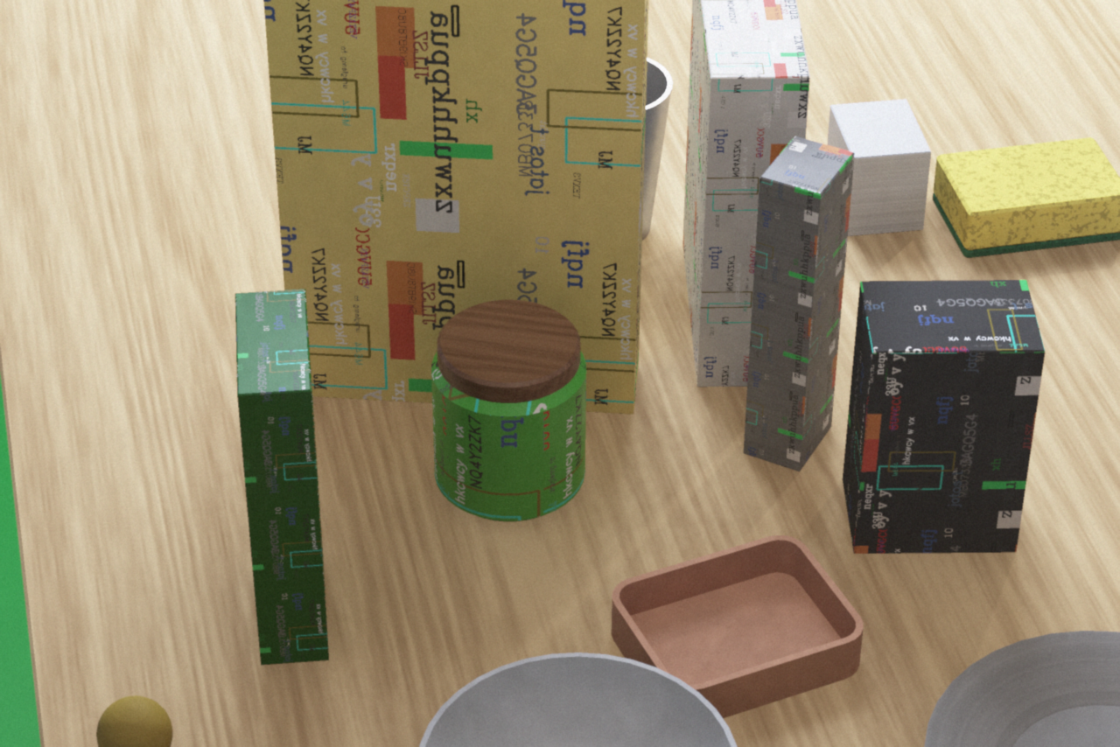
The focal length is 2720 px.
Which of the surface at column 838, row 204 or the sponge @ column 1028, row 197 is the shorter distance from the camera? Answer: The surface at column 838, row 204.
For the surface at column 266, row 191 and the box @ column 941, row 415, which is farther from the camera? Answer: The surface at column 266, row 191.
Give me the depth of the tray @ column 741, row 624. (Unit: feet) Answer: Around 5.0 ft.
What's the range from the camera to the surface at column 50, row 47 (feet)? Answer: Around 6.6 ft.
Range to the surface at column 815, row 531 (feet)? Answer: Around 5.2 ft.
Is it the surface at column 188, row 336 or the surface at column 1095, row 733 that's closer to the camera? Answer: The surface at column 1095, row 733.
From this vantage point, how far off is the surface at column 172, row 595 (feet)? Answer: Around 5.1 ft.
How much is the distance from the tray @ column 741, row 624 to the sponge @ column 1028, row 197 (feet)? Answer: Around 1.4 ft.
